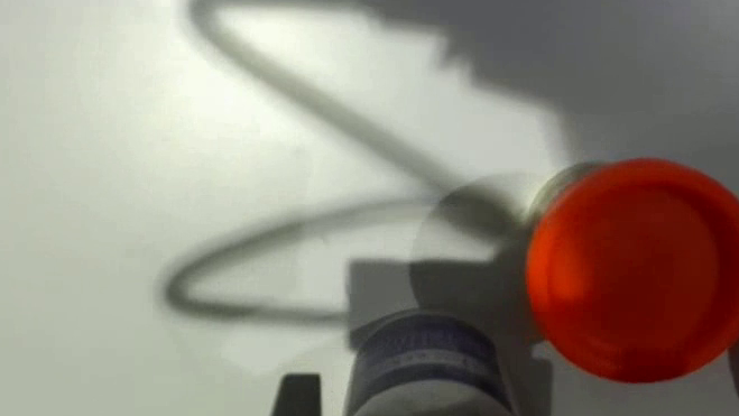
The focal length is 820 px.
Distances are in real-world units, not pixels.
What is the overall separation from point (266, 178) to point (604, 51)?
0.100 metres

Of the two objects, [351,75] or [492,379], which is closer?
[492,379]

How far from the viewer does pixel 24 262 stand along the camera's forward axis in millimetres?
247

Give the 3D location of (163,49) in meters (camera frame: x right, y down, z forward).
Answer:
(-0.056, -0.043, 0.233)

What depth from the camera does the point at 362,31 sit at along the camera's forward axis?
229mm

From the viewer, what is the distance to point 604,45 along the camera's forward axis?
226 mm

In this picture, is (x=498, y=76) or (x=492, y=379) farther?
(x=498, y=76)

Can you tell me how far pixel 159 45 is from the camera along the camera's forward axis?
233 millimetres

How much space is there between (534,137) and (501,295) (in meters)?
0.047

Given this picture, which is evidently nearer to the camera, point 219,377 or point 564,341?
point 564,341

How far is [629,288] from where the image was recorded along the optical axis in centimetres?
17.8

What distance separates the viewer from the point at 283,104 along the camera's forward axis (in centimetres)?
23.4

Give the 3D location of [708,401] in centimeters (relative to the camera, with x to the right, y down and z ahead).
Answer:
(10.3, 5.9, 24.3)

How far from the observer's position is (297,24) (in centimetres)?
22.9

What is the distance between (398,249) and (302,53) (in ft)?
0.200

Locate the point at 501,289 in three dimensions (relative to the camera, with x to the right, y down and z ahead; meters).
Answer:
(0.039, 0.024, 0.240)

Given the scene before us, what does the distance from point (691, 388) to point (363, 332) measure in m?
0.100

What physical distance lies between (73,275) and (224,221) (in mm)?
49

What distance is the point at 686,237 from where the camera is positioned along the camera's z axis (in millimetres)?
175

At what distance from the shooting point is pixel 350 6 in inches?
8.97

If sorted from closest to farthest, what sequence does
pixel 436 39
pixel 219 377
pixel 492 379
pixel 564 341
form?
pixel 564 341
pixel 492 379
pixel 436 39
pixel 219 377

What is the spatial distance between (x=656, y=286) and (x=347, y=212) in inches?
3.68

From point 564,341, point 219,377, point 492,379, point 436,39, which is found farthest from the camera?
point 219,377
